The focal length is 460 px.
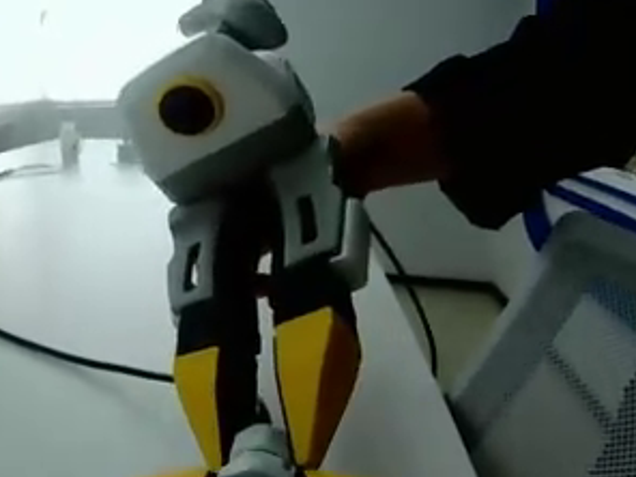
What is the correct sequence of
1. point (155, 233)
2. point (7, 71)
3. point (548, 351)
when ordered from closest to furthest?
point (548, 351), point (155, 233), point (7, 71)

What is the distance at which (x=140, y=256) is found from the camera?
525 mm

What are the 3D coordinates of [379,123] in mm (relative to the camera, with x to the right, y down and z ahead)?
(41, -75, 291)

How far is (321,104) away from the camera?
2297 mm

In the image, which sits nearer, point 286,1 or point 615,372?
point 615,372

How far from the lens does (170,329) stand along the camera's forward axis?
370mm

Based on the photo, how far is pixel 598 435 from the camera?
0.21 m

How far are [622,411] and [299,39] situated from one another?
2298 millimetres

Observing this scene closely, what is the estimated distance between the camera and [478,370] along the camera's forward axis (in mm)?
316

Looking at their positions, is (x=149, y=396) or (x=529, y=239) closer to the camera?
(x=149, y=396)

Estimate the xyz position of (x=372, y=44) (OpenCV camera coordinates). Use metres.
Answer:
(0.307, -1.010, 2.213)

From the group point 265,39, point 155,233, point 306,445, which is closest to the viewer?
point 306,445

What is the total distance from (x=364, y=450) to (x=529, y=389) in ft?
0.40

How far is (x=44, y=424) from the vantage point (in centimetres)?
22.8

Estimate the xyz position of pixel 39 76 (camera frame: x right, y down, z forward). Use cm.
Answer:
(-157.4, -98.4, 216.5)

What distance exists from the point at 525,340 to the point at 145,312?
1.061 ft

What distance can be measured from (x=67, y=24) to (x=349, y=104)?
165.0cm

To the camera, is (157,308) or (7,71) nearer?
(157,308)

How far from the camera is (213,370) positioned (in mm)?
146

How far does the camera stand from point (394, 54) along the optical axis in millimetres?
2232

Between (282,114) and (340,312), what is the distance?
8.4 centimetres

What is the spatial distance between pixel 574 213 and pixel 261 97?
9.28 inches

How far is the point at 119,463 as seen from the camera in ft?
0.70
